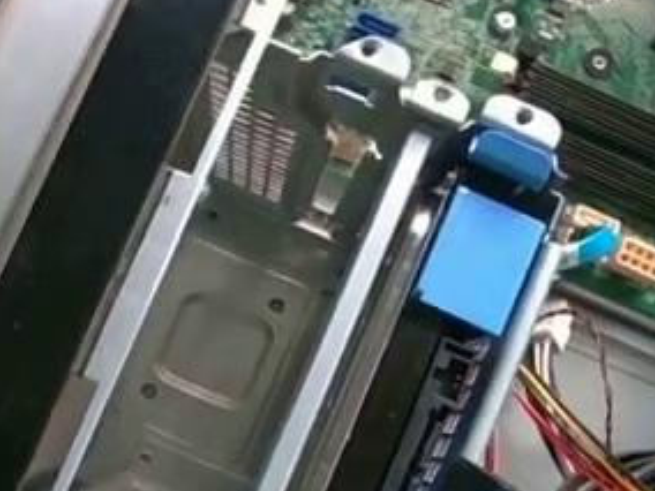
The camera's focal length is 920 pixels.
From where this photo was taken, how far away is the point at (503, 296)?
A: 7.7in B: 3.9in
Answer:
A: 7.7in
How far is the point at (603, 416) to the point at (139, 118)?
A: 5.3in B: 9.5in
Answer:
B: 9.5in
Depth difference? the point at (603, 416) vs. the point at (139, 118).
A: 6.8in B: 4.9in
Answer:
A: 6.8in
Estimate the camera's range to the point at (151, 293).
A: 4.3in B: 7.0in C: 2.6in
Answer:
B: 7.0in
